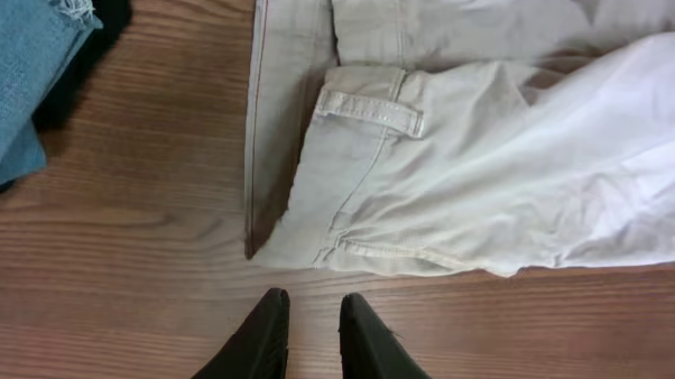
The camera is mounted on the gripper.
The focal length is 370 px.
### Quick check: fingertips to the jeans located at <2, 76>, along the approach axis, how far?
Around 10.2 centimeters

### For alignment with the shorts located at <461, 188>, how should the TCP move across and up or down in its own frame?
Right: 9.9 centimeters and down: 4.4 centimeters

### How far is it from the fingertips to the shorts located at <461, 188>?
Around 18.4 centimeters

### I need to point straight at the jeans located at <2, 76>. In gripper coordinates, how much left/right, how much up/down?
Left: 14.7 centimeters and up: 4.1 centimeters

